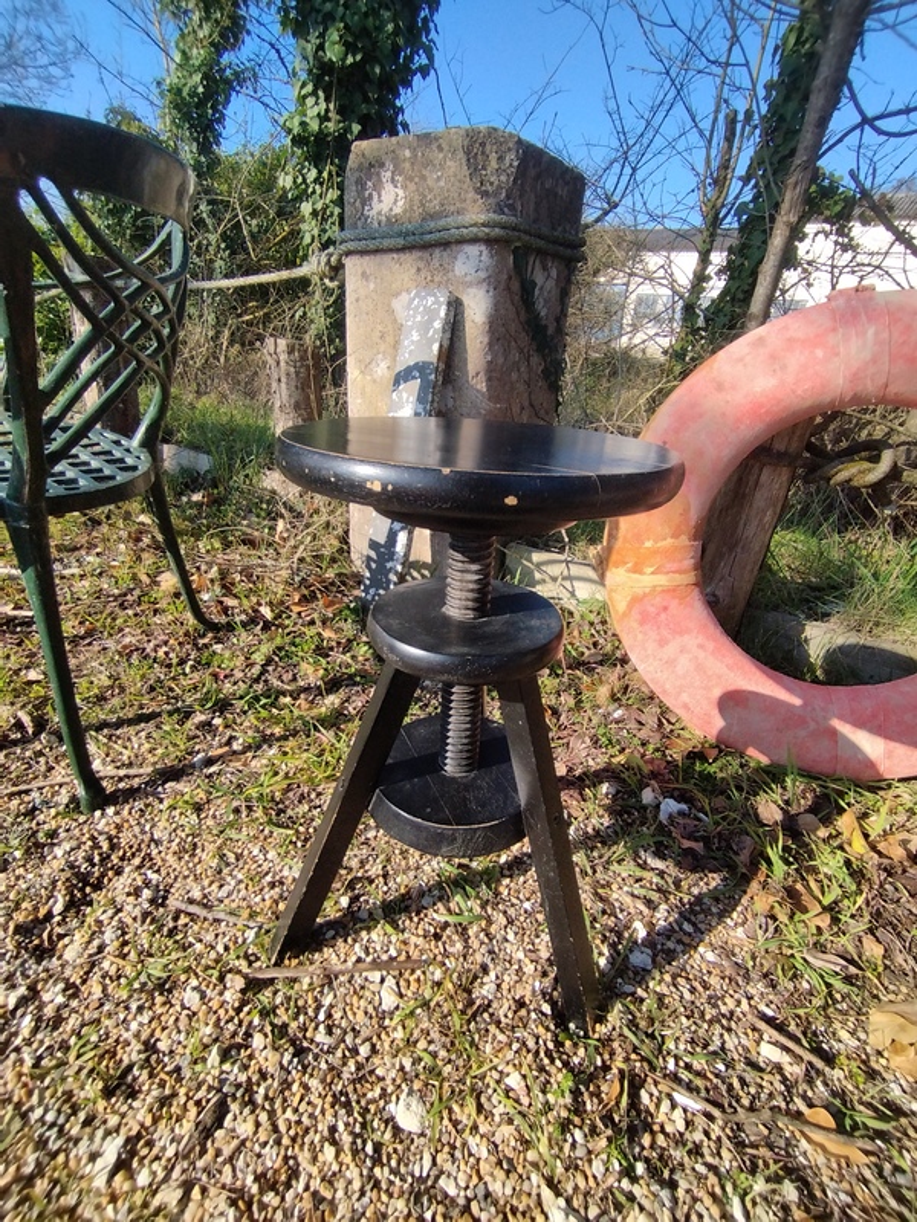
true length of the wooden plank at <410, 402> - 20.1 in
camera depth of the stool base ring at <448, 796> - 29.6 in
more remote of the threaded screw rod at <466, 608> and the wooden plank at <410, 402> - the wooden plank
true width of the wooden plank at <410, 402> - 2.9 in
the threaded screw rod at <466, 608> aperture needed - 1.5 in
